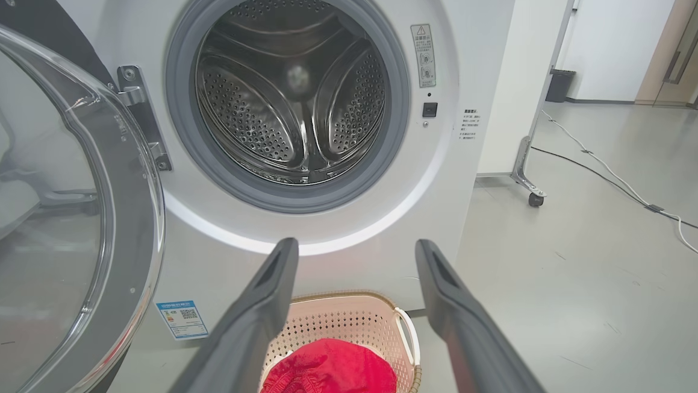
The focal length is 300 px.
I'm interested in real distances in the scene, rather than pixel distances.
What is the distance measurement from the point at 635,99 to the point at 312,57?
3764 mm

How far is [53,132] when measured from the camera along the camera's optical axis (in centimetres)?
23.7

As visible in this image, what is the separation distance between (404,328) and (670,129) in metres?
3.098

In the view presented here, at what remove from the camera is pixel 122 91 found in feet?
1.206

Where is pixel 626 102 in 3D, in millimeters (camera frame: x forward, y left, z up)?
(2915, -2862, 985)

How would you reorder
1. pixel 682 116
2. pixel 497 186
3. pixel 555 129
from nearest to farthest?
pixel 497 186 → pixel 555 129 → pixel 682 116

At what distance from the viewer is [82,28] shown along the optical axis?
12.76 inches

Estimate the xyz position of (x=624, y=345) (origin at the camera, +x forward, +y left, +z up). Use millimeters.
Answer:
(556, -582, -313)

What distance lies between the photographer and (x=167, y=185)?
0.431 m

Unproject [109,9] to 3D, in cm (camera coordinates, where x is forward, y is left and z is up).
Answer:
(32.4, 25.3, 19.7)

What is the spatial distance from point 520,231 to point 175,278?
953mm

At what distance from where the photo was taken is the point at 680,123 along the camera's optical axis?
243.4cm

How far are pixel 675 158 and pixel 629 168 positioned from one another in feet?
1.713

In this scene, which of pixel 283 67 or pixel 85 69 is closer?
pixel 85 69

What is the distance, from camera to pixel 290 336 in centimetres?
51.9

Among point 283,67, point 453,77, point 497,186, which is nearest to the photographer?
point 453,77

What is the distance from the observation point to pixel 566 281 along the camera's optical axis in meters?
0.728

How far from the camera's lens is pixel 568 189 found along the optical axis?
3.963 ft

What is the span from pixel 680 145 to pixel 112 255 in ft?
9.640

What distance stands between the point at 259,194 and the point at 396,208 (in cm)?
21.9

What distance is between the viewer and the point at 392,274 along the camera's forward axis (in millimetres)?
548

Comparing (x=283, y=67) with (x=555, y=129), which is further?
(x=555, y=129)

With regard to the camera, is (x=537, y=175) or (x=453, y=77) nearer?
(x=453, y=77)
